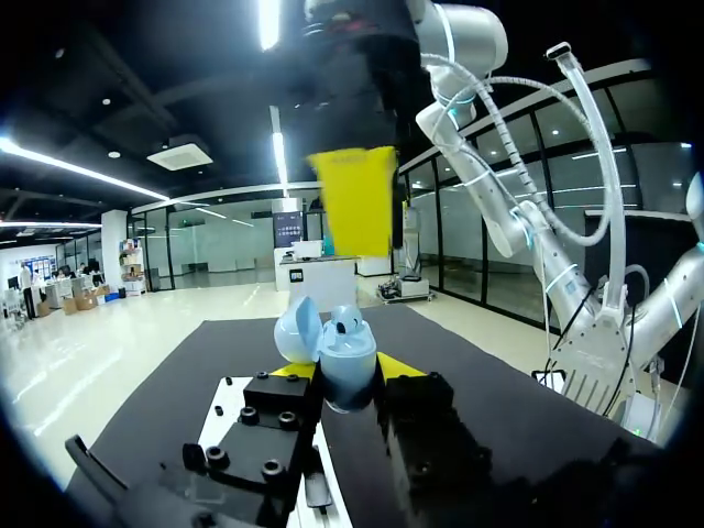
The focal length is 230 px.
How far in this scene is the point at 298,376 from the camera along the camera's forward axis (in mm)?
86

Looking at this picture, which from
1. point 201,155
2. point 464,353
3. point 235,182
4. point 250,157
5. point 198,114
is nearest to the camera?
point 464,353

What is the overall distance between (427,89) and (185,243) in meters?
5.75

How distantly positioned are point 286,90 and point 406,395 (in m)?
2.93

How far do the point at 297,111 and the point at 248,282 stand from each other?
364.5 cm

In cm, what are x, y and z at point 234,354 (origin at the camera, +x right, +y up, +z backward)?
(-26.3, -18.8, -43.1)

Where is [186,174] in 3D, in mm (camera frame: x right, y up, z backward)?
(-3351, 1860, -3412)

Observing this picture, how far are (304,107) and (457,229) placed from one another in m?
2.74

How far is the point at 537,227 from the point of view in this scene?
48.1 centimetres

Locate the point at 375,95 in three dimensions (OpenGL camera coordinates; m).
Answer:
(0.246, 2.124, -2.260)

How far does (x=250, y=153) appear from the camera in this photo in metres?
3.38

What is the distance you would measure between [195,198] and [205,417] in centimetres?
579.9

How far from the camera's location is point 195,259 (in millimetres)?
4555

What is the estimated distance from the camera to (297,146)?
11.390 ft

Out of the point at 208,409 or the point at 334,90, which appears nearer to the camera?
the point at 208,409

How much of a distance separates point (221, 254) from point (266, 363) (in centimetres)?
522.5

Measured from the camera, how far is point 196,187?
4.16m

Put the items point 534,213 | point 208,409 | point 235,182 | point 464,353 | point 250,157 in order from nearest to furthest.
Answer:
point 208,409
point 464,353
point 534,213
point 250,157
point 235,182

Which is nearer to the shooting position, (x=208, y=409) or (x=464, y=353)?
(x=208, y=409)

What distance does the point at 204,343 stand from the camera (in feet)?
1.55

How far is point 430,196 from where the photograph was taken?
3.70 metres

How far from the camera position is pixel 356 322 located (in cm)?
10.4

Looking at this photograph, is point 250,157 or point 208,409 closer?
point 208,409
